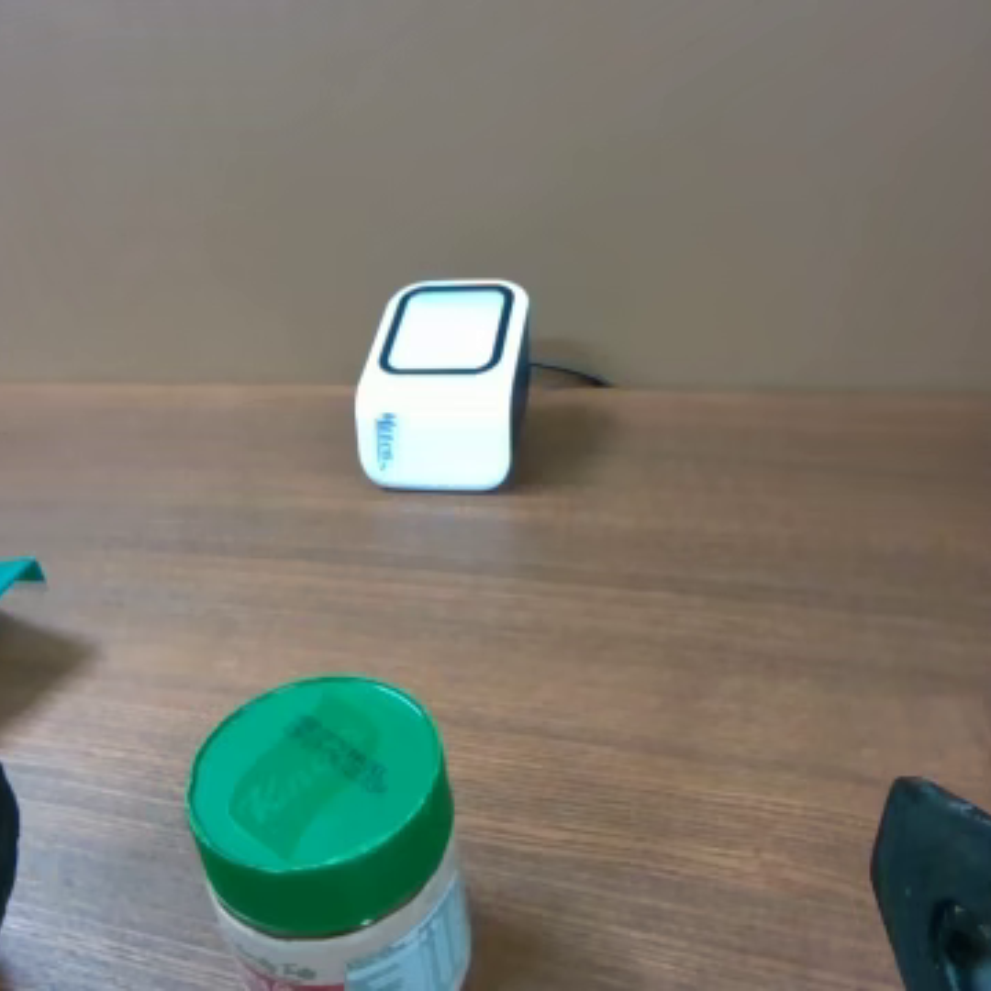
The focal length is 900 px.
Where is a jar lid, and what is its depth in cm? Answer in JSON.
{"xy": [317, 796], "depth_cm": 21.5}
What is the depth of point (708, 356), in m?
0.603
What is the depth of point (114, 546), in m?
0.509
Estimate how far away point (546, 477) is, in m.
0.527
